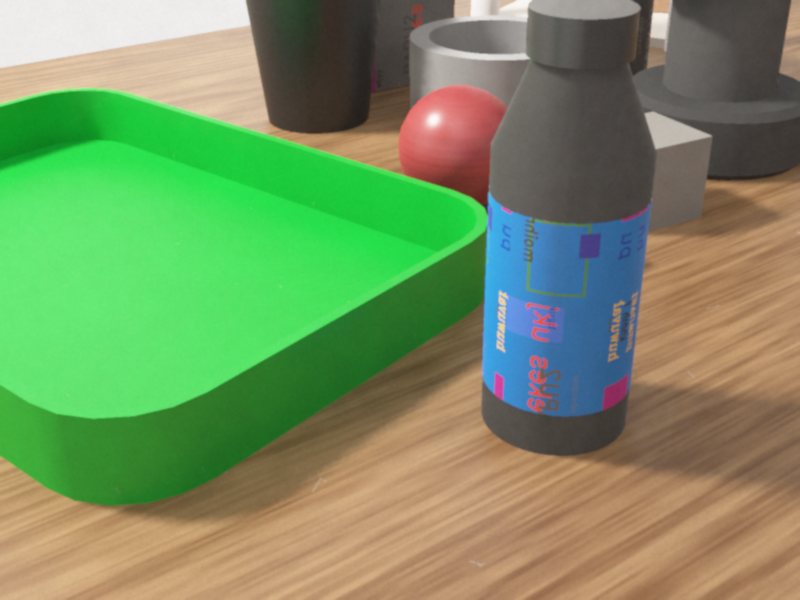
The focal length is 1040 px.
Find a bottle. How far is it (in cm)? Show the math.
Position in the image: (567, 233)
Edge pixels: (488, 223), (647, 230)
Size in the image = √((647 − 488)² + (230 − 223)²) = 159 px
True size ≈ 4.5 cm
Depth = focal length × true size ÷ size in the image = 1040 × 4.5 ÷ 159 = 29.4 cm
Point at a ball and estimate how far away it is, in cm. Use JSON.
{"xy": [452, 139], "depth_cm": 45.5}
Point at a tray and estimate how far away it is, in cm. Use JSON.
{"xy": [199, 286], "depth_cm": 41.8}
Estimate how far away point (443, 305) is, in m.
0.386
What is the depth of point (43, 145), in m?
0.560
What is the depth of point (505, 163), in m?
0.290
